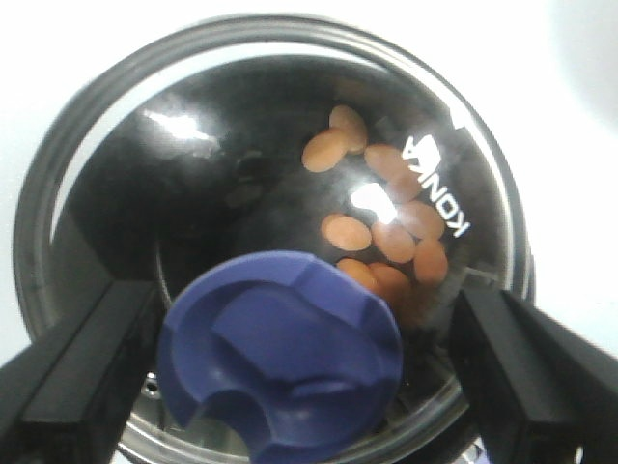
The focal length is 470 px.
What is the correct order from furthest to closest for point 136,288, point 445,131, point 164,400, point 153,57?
point 445,131, point 153,57, point 164,400, point 136,288

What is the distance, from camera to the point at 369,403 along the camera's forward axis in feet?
0.40

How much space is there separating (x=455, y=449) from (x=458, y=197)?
8.7 centimetres

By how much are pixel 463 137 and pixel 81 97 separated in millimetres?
119

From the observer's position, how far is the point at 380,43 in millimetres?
152

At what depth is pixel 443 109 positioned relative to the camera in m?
0.16

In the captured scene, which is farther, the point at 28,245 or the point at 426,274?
the point at 426,274

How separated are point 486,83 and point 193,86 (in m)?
0.17

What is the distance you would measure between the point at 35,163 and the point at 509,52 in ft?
0.74

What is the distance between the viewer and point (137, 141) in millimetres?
150

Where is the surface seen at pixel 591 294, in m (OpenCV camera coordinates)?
(0.158, 0.047, 0.268)

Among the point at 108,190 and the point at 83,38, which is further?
the point at 83,38

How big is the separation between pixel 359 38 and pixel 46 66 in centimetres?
18.1

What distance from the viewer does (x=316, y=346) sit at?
0.12 metres

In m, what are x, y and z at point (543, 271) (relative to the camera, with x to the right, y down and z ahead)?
(0.130, 0.034, 0.266)

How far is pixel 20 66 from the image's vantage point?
0.25m

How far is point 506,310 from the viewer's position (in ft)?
0.32

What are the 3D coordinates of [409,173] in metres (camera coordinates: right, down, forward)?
(0.043, -0.016, 0.202)

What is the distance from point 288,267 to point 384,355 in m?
0.03

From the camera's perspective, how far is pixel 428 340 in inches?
6.59

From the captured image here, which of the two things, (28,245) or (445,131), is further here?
(445,131)

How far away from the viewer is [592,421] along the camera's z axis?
6.9cm

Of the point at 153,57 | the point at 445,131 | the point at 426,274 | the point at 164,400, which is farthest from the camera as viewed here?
the point at 426,274
